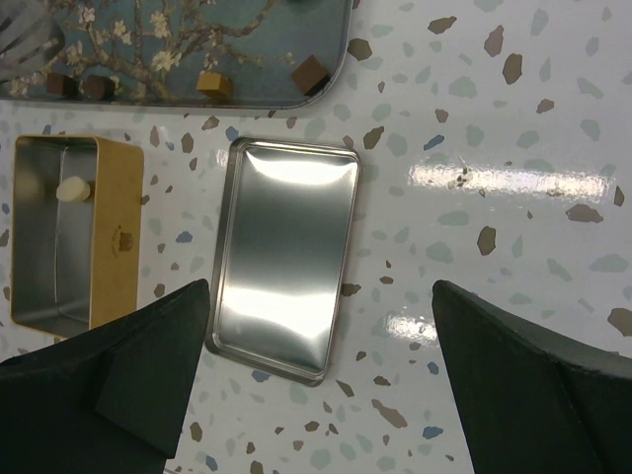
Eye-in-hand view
Please report the left/right offset of the dark brown cube @ (310, 76) from the gripper. (in centimeters) Reply in plain English. I'd say 0.9 cm left.
Quick check: fingertips to the dark brown cube @ (310, 76), along the approach axis, how far (centimeters)? Reply in plain English. 20.3 cm forward.
